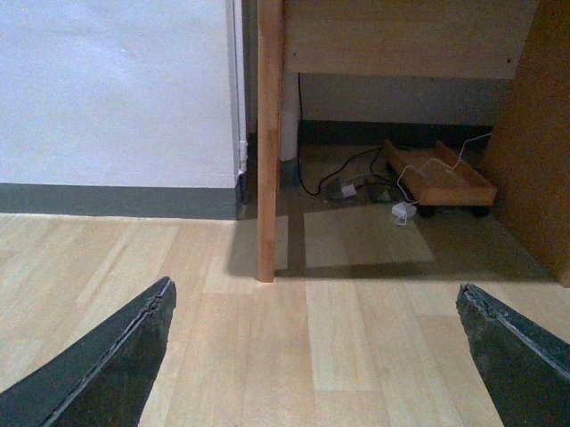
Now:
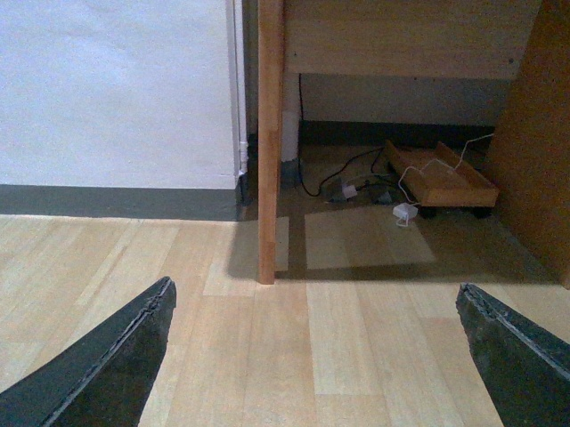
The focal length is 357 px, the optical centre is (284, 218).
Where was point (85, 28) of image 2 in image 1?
[85, 28]
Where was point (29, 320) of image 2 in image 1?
[30, 318]
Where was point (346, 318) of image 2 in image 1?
[344, 316]
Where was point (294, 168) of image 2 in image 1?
[293, 167]
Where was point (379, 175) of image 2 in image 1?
[378, 174]
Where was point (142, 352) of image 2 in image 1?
on the gripper
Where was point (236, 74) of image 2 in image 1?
[236, 73]
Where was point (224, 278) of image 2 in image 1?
[224, 277]
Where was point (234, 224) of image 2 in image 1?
[234, 223]
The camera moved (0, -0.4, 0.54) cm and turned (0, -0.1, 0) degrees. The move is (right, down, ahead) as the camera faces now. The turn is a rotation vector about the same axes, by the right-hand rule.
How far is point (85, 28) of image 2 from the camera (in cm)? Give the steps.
Match in image 1: (85, 28)
Lens distortion: small
With the camera's turn undone = (85, 28) rotated by (0, 0.1, 0) degrees = (86, 28)
Parallax in x = 86 - 85 = 1 px, too small to triangulate
Depth ~ 89.4 cm
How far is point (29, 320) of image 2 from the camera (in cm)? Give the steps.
Match in image 1: (30, 318)
Lens distortion: small
With the camera's turn undone = (30, 318) rotated by (0, 0.1, 0) degrees = (31, 318)
Parallax in x = 31 - 29 = 2 px, too small to triangulate
Depth ~ 74.7 cm
